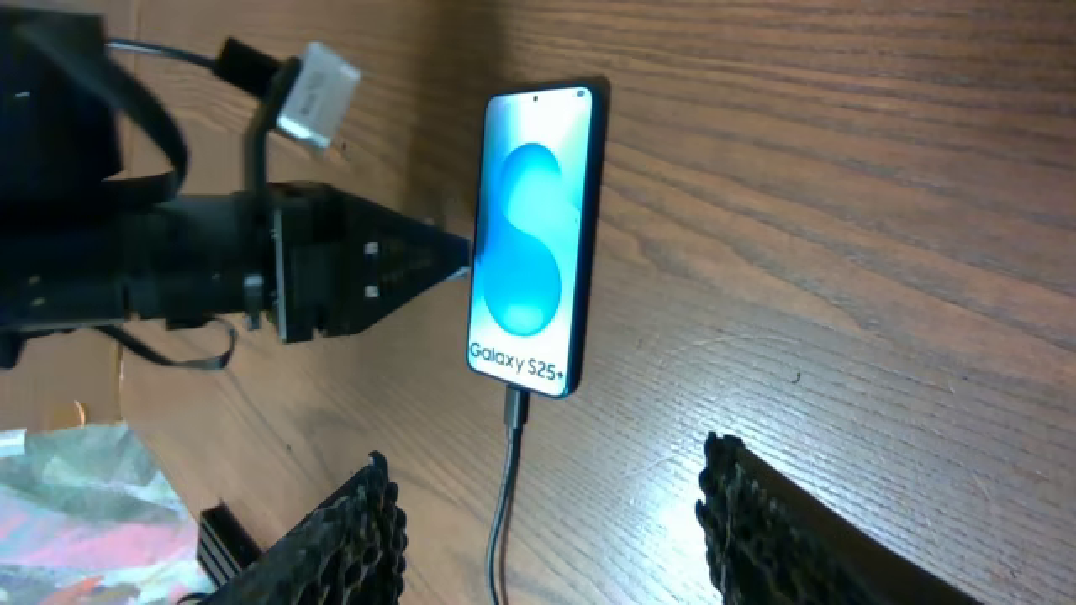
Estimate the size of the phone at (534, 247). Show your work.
Actual size ~ 15.7 cm
Edge pixels: (522, 387), (548, 86)
Size in pixels = sqrt((548 - 522)**2 + (387 - 86)**2) = 302 px
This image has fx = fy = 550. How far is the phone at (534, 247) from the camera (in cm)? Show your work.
Distance from the camera = focal length * actual size / size in pixels = 550 * 15.7 / 302 = 28.6 cm
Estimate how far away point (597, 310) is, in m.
0.272
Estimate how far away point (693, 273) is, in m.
0.240
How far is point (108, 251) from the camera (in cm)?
20.8
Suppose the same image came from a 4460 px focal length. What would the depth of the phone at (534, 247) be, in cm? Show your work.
Distance from the camera = focal length * actual size / size in pixels = 4460 * 15.7 / 302 = 231.9 cm
